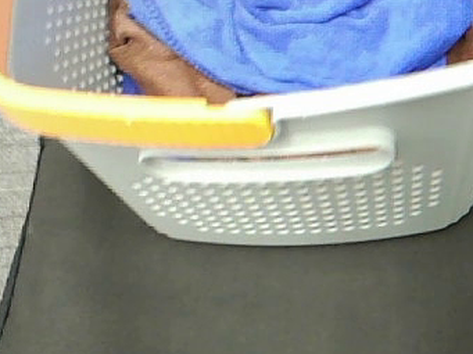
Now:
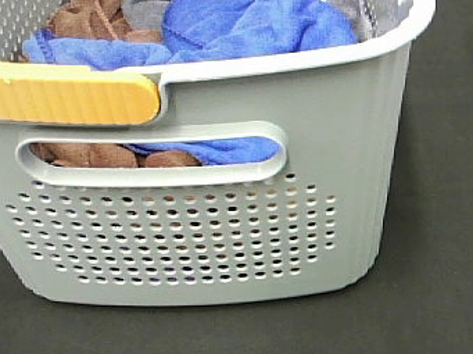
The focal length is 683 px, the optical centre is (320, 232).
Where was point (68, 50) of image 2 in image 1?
out of view
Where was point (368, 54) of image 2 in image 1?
out of view
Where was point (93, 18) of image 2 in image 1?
out of view
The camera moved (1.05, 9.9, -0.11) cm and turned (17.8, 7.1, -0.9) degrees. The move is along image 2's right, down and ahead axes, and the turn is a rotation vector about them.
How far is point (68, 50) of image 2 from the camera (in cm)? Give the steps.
In image 1: out of view, so can't triangulate
Depth ≈ 45.5 cm
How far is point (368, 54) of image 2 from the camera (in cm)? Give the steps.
In image 1: out of view, so can't triangulate
Depth ≈ 28.1 cm
